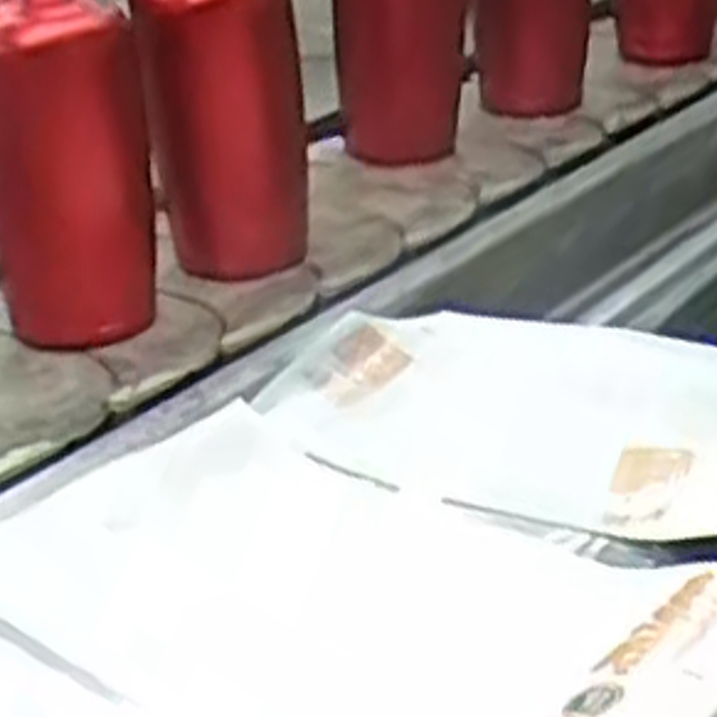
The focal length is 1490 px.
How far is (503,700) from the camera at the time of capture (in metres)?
0.55

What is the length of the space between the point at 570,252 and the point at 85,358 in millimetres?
356

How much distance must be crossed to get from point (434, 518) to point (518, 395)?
8.3 centimetres

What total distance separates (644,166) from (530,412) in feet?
0.90

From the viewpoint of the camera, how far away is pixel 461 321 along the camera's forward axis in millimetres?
797

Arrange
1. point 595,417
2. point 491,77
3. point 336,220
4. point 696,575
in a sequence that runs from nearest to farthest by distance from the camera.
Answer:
1. point 696,575
2. point 595,417
3. point 336,220
4. point 491,77

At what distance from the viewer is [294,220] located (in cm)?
87.9

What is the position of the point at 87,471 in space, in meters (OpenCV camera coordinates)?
(-0.118, 0.050, 0.663)

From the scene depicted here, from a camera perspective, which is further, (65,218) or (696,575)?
(65,218)

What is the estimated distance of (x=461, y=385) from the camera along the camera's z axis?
28.94 inches

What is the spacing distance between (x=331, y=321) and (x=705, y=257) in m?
0.32

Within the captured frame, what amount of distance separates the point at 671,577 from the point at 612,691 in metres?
0.09

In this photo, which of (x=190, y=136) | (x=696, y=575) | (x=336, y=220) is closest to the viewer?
(x=696, y=575)

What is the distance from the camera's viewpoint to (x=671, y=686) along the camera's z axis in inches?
18.77

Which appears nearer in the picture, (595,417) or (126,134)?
(595,417)

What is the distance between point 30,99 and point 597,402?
0.32 m

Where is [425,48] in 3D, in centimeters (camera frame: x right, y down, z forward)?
(4.4, -20.2, 99.5)

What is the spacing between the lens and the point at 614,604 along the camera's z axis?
0.57 meters

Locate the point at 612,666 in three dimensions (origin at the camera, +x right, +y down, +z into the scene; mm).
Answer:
(85, 104, 493)

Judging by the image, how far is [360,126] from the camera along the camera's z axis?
109.6 centimetres

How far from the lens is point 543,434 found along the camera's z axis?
67.3cm

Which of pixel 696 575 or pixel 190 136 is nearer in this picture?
pixel 696 575

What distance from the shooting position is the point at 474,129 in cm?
108.2
